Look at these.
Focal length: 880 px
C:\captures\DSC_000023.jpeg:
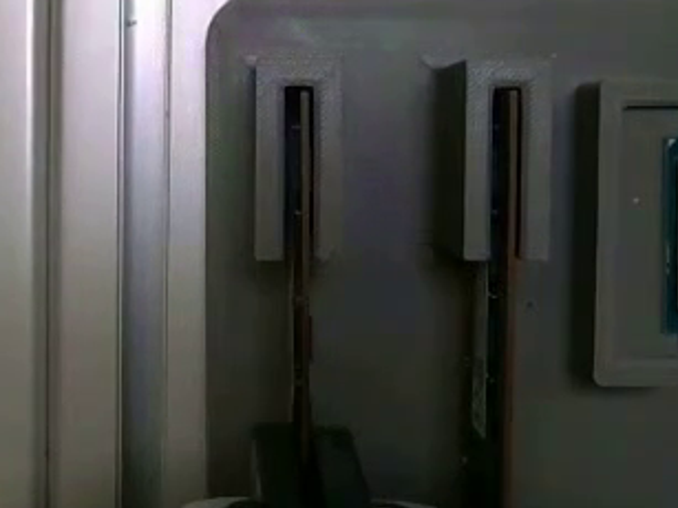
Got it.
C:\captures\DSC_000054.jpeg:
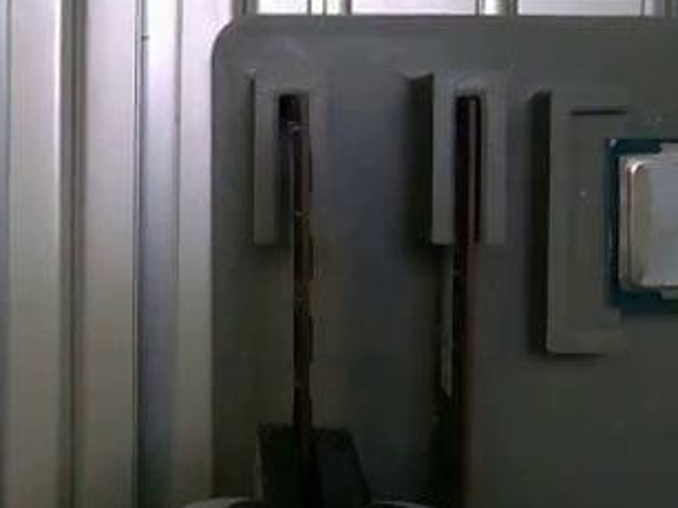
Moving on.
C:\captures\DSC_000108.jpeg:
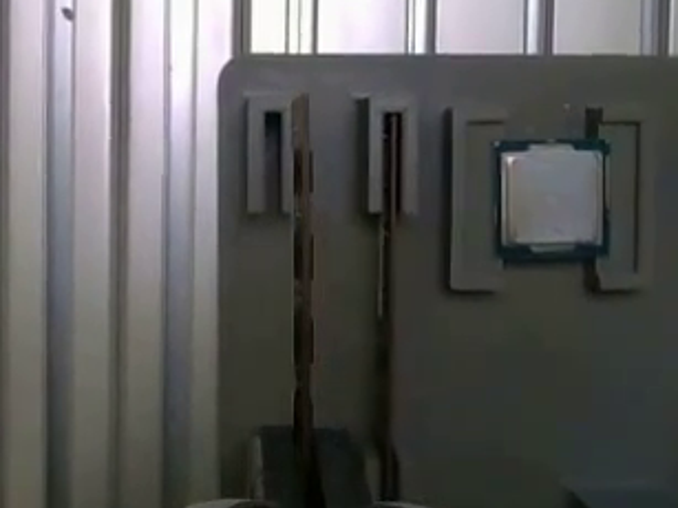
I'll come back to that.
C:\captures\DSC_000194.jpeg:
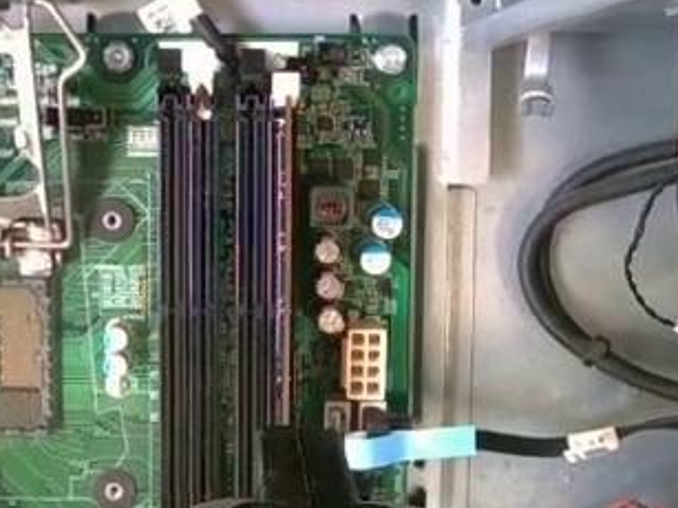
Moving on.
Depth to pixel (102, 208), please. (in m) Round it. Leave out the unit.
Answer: 0.23
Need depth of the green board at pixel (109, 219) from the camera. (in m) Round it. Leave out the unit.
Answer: 0.23
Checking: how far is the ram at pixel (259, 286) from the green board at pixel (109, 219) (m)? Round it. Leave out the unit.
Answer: 0.04
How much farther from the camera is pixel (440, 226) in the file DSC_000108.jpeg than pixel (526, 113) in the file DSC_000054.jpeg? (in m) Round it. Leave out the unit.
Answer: 0.09
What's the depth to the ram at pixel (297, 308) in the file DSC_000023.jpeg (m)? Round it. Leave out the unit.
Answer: 0.17
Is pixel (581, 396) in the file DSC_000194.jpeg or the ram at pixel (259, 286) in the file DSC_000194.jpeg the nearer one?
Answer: ram at pixel (259, 286) in the file DSC_000194.jpeg
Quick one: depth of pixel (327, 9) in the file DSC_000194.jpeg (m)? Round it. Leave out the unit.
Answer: 0.24
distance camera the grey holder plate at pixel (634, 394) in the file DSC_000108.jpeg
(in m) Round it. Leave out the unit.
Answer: 0.30
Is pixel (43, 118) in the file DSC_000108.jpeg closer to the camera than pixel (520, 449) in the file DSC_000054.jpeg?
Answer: no
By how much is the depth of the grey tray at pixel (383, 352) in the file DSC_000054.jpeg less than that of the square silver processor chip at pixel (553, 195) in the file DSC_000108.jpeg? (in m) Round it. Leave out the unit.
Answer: 0.08
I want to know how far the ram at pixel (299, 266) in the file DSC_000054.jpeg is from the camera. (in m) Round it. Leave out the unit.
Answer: 0.19
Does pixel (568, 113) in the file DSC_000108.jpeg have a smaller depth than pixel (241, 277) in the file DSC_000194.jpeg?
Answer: no
